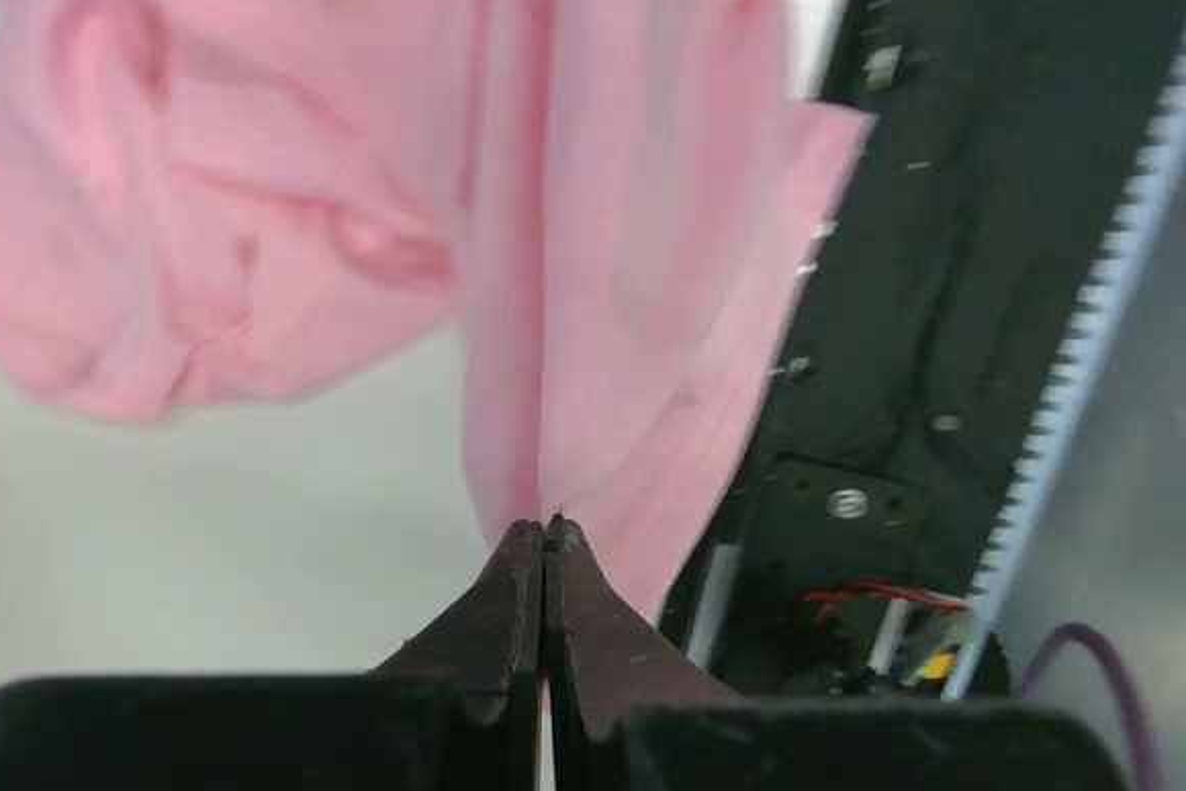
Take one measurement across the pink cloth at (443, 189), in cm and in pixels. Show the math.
Actual span ≈ 36.1 cm
Edge pixels: (1, 32), (789, 312)
Apparent span = √((789 − 1)² + (312 − 32)²) = 836 px
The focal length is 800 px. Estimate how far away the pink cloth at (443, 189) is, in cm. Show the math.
Distance from the camera = focal length × actual span ÷ apparent span = 800 × 36.1 ÷ 836 = 34.5 cm
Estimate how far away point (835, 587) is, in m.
0.363
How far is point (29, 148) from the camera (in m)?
0.356
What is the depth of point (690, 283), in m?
0.327
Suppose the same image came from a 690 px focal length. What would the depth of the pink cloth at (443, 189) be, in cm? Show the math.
Distance from the camera = focal length × actual span ÷ apparent span = 690 × 36.1 ÷ 836 = 29.8 cm
